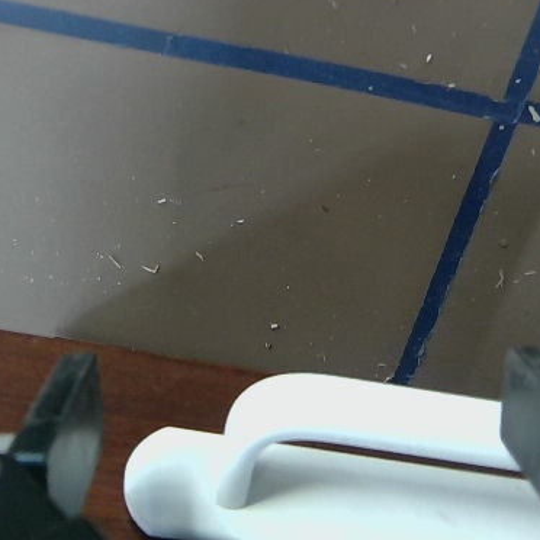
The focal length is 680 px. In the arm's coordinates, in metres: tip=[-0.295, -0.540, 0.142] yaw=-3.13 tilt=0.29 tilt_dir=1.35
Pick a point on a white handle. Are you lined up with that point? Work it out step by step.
White handle: pixel (315, 408)
Where the gripper would land: (310, 122)
Error right in the picture ≈ 0.004 m
Error up in the picture ≈ -0.025 m
Picture right, in the arm's axes = (cos(yaw), sin(yaw)) = (cos(-3.13), sin(-3.13)) = (-1.000, -0.012)
Picture up, in the arm's axes = (-sin(yaw), cos(yaw)) = (0.012, -1.000)
Move = error right * picture right + error up * picture up = 0.004 * (-1.000, -0.012) + (-0.025) * (0.012, -1.000) = (-0.004, 0.025) m
Goal = tip + move = (-0.295, -0.540) + (-0.004, 0.025) = (-0.299, -0.515) m
Distance to move = sqrt((-0.004)^2 + 0.025^2) = 0.025 m
Lined up (within 0.02 m)? 0.025 >= 0.02, so no
